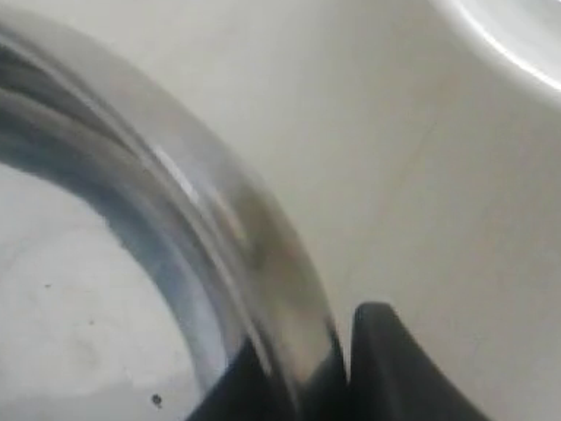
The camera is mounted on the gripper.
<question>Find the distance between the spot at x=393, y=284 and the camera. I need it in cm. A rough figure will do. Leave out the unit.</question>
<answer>18</answer>
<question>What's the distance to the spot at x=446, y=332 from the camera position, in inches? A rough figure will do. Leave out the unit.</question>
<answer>7</answer>
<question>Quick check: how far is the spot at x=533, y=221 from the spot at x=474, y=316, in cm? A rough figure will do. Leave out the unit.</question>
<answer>3</answer>
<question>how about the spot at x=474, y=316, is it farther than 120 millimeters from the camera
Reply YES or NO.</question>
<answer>YES.</answer>
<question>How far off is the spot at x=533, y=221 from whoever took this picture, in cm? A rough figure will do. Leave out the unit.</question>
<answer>18</answer>
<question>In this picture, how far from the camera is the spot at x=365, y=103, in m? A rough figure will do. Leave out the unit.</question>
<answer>0.18</answer>
